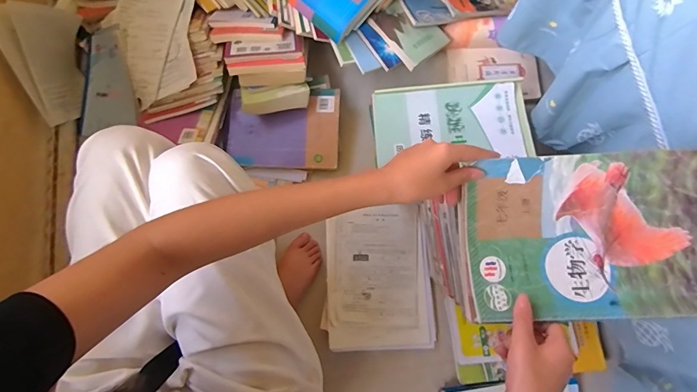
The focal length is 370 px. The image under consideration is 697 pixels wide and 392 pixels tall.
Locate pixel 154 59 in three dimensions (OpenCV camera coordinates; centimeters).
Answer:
(-44.4, -31.3, 84.7)

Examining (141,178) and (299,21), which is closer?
(141,178)

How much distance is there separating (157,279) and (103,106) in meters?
0.848

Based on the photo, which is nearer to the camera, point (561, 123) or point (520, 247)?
point (520, 247)

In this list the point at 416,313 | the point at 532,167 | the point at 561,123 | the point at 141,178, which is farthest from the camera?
the point at 416,313

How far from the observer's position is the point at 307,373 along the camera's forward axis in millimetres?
516

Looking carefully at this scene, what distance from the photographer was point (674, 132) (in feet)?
1.567

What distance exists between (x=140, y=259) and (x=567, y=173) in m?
0.435

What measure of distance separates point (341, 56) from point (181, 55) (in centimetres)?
36.3

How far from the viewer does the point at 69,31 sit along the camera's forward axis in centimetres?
94.4

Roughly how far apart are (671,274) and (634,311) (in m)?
0.067

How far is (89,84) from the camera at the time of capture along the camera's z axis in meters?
0.957

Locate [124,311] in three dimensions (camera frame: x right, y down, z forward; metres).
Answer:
(-0.182, 0.094, 0.301)

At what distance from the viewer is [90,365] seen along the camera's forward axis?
1.445 ft

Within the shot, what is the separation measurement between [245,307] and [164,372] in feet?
0.436

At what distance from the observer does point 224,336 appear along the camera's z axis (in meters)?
0.436

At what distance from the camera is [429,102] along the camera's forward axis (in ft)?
2.451

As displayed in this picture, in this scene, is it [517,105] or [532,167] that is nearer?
[532,167]

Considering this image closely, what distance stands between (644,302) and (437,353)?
445mm

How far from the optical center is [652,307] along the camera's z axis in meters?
0.397

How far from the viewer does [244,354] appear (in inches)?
17.84

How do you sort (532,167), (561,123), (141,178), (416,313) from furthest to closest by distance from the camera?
(416,313)
(561,123)
(141,178)
(532,167)

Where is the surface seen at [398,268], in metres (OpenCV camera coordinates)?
(0.108, 0.156, 0.796)
